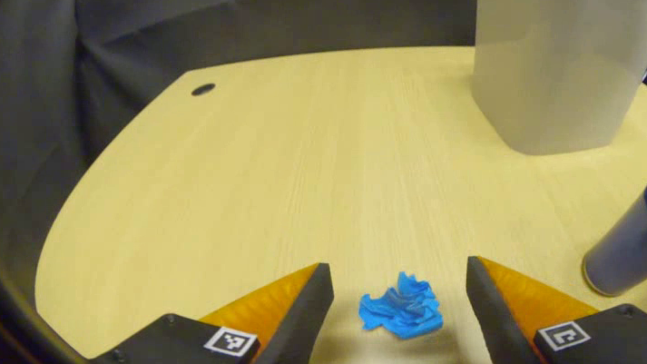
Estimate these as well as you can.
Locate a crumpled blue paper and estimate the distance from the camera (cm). (402, 306), 19.1cm
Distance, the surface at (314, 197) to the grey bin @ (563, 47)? ~32.2cm
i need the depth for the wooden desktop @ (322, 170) ~34.4cm
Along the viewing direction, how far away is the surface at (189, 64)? ~71.3cm
